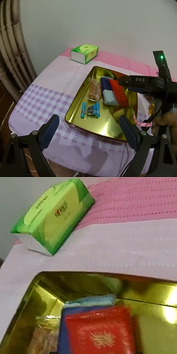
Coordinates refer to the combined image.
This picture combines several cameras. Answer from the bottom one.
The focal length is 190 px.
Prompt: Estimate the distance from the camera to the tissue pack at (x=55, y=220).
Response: About 305mm

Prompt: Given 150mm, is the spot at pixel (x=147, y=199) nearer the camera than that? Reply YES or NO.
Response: NO

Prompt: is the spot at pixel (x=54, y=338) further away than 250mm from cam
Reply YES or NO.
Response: NO

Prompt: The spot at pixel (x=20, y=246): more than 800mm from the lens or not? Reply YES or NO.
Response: NO

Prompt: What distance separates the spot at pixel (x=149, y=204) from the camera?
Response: About 267mm

